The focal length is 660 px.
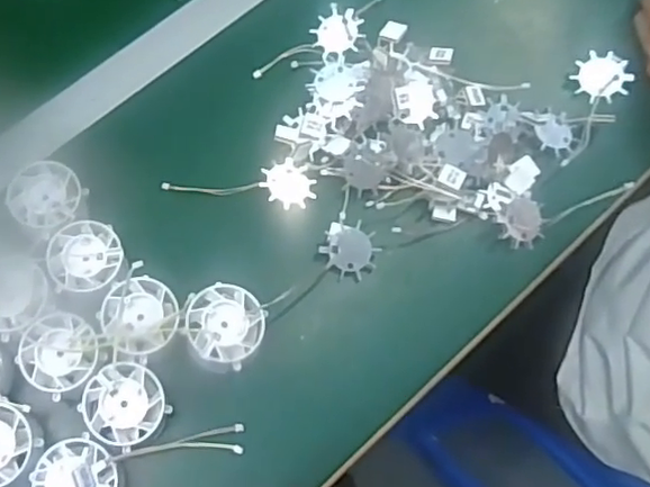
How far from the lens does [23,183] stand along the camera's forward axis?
40.7cm

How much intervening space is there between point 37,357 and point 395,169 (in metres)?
0.277

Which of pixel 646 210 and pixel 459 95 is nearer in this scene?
pixel 459 95

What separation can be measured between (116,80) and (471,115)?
0.269m

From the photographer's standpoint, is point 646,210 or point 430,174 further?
point 646,210

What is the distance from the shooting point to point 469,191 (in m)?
0.492

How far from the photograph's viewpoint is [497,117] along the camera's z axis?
52.1 cm

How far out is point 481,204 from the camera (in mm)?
498

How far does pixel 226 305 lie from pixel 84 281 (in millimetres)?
92

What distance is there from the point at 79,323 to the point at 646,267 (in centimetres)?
50.3

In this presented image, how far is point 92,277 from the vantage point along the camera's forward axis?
0.398 metres

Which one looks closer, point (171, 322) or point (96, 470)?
point (96, 470)

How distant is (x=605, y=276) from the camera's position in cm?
68.8

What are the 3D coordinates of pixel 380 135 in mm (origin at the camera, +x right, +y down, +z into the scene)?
(35, -79, 496)

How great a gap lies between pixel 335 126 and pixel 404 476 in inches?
26.63

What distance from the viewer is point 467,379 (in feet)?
3.170

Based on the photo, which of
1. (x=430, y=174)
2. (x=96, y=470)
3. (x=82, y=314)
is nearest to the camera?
(x=96, y=470)

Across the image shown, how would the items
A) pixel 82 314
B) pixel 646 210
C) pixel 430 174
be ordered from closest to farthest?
pixel 82 314 < pixel 430 174 < pixel 646 210

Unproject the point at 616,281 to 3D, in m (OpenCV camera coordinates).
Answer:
(0.253, 0.035, 0.670)

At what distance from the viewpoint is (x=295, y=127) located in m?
0.488

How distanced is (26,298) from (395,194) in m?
0.266

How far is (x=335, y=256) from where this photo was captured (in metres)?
0.463

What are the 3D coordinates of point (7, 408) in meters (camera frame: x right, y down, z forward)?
(-0.189, 0.099, 0.359)
